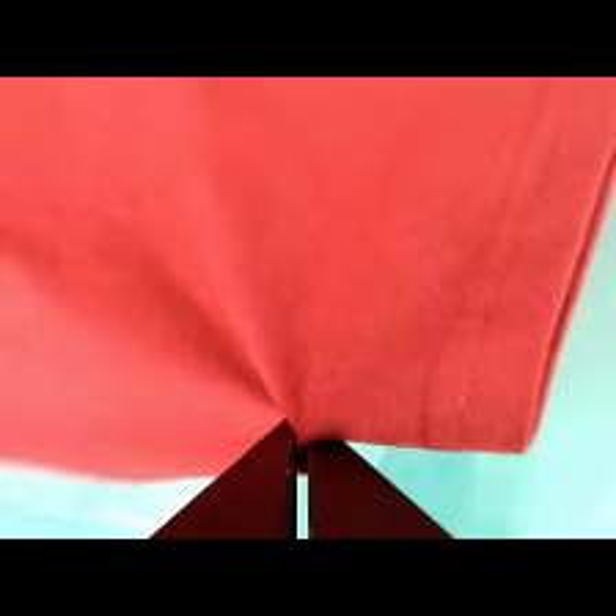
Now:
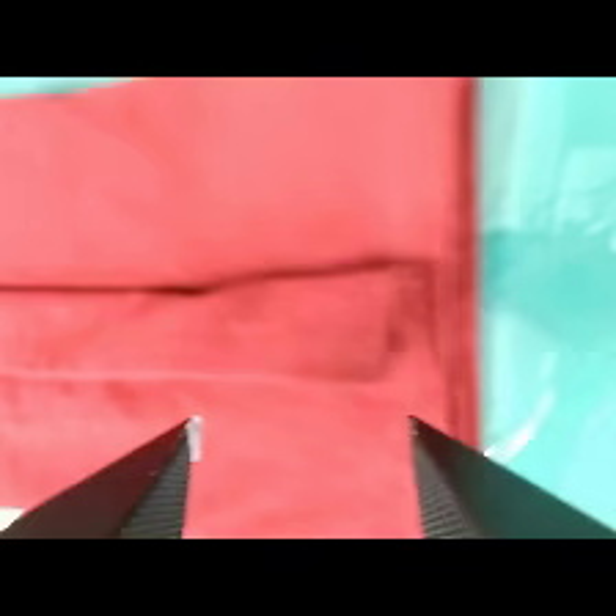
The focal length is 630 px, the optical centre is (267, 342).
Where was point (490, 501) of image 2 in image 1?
on the gripper
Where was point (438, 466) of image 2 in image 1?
on the gripper
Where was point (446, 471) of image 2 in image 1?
on the gripper
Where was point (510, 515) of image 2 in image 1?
on the gripper
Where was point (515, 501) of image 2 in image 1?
on the gripper
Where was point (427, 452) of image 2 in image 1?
on the gripper
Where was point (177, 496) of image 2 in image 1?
on the gripper
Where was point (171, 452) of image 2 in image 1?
on the gripper
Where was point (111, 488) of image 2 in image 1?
on the gripper
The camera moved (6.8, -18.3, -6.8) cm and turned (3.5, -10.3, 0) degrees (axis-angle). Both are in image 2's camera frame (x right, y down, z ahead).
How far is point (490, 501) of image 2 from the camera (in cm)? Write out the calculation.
In image 1: it moves with the camera, so can't triangulate
Depth ~ 11.5 cm
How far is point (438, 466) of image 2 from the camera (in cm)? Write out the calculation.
In image 1: it moves with the camera, so can't triangulate
Depth ~ 13.7 cm
